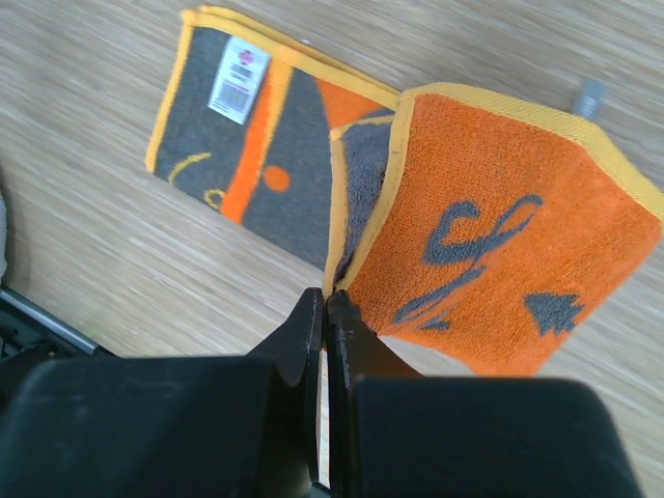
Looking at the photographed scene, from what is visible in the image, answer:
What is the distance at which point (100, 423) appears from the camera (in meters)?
0.03

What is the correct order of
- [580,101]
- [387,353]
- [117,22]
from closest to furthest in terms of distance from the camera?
[387,353]
[580,101]
[117,22]

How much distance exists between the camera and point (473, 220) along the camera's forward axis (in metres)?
0.19

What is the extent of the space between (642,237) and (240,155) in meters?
0.24

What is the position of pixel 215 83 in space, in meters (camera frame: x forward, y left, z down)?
(0.276, 0.081, -0.113)

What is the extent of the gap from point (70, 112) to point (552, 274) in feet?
1.19

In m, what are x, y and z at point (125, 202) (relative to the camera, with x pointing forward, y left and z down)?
(0.328, 0.169, -0.037)

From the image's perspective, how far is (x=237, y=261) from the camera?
314 millimetres

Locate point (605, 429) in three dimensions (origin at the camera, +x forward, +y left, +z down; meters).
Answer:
(0.032, -0.021, 0.014)

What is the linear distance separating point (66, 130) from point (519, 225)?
0.34 meters

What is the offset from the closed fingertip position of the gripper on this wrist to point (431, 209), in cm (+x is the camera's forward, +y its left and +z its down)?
(3.7, -4.7, -3.6)

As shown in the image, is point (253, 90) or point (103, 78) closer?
point (253, 90)

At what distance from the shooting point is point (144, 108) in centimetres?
30.1

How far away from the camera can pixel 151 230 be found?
32.8 cm

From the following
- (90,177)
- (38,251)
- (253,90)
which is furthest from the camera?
(38,251)

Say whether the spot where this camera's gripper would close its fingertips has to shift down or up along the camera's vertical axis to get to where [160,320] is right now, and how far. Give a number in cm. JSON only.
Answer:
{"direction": "down", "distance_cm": 4.4}

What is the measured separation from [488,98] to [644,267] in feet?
0.48

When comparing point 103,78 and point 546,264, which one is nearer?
point 546,264

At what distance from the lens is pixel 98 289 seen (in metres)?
0.36

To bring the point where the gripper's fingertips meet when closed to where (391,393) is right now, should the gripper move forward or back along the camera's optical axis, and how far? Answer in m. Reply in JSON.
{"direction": "back", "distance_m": 0.116}

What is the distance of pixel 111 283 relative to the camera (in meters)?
0.35

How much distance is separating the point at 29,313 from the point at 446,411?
0.47 m

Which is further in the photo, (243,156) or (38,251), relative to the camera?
(38,251)

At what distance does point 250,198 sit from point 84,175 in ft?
0.51

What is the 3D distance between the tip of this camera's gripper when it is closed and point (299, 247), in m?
0.14

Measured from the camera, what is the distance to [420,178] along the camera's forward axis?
0.18 metres

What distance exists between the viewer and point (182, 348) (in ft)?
1.15
